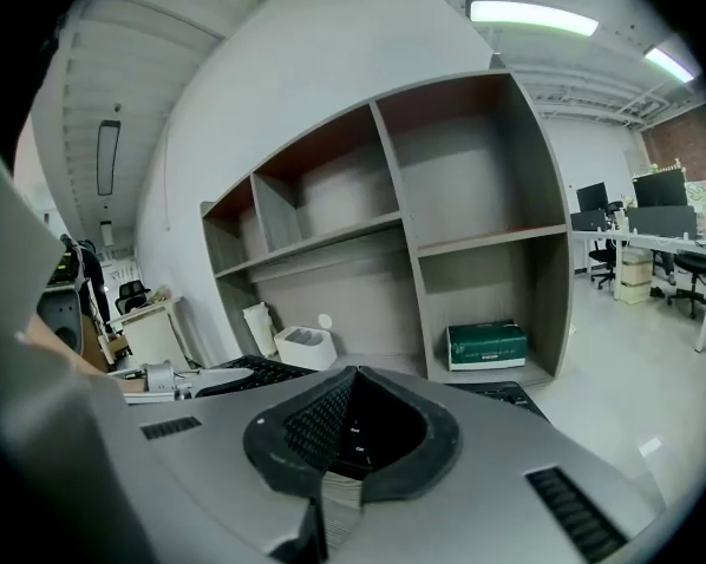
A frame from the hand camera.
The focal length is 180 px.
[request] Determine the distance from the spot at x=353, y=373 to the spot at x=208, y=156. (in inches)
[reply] About 42.7 in
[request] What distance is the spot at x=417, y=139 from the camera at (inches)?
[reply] About 12.2 in
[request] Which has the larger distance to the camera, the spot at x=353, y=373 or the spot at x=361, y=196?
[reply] The spot at x=361, y=196
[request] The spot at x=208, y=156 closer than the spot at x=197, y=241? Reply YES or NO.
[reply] YES
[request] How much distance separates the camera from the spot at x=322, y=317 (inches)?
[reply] About 20.8 in
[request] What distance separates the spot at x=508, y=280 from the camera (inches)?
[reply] About 12.1 in
